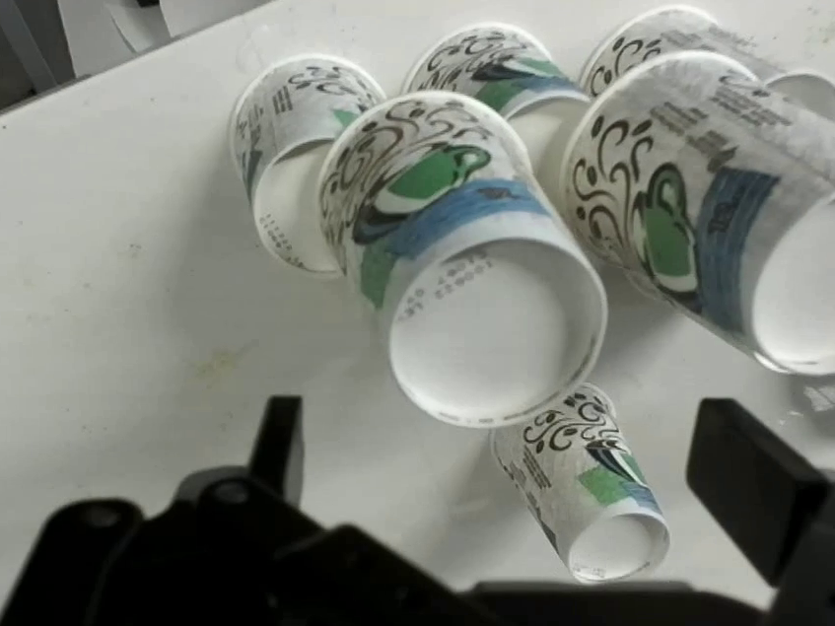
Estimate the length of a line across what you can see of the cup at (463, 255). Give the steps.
Real size ≈ 5.8 cm
Opposite edges: (370, 308), (550, 206)
Size in pixels = √((550 − 370)² + (308 − 206)²) = 207 px
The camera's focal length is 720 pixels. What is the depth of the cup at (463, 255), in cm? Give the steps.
Distance = focal length × real size ÷ size in pixels = 720 × 5.8 ÷ 207 = 20.2 cm
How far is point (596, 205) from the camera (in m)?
0.27
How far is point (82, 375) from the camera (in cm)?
43.6
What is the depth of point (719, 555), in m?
0.58
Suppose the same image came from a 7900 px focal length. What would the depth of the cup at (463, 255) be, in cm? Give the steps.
Distance = focal length × real size ÷ size in pixels = 7900 × 5.8 ÷ 207 = 221.4 cm
